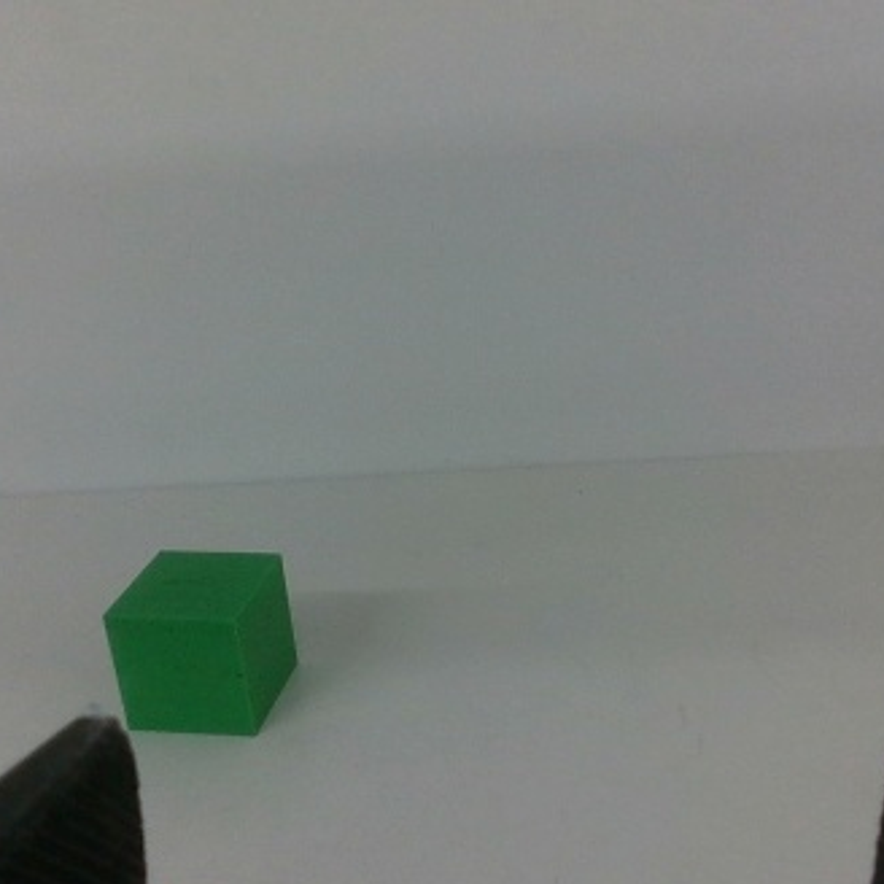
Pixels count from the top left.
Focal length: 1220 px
[request] How far ahead along the tool axis is the green cube near <203, 642> from the TCP? Roughly is fine.
[reply] In the pointing direction, the distance still to close between the jaws and the green cube near <203, 642> is 30 cm.
[request] Tell me whether the green cube near <203, 642> is left or right of the end effector.
[reply] The green cube near <203, 642> lies to the gripper's left.
